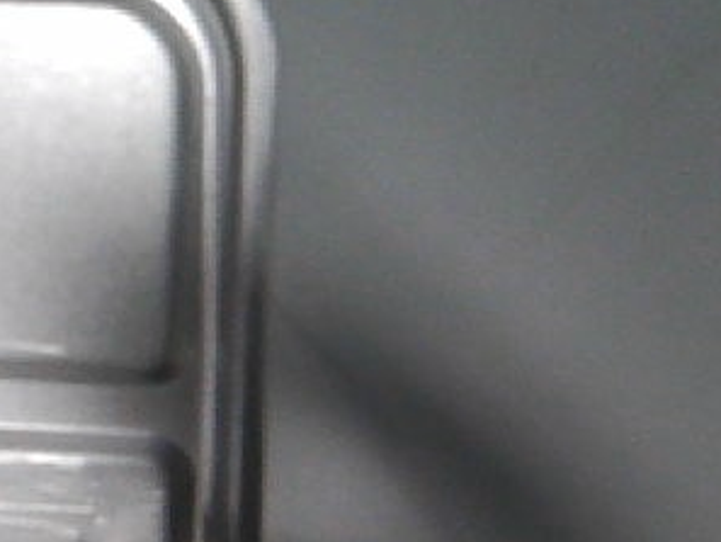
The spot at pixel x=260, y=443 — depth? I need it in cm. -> Maybe 12.0 cm.
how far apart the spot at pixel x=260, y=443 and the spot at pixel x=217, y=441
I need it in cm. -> Close to 0.5 cm.
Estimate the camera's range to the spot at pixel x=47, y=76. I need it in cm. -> Estimated at 11.8 cm.
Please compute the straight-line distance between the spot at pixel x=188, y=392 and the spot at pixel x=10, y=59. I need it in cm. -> approx 3.8 cm
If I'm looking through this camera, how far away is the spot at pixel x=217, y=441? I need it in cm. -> That's 12.1 cm.
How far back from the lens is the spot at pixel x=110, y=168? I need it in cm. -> I'd say 12.0 cm.
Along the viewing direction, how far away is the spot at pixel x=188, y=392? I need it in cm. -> Close to 12.2 cm.
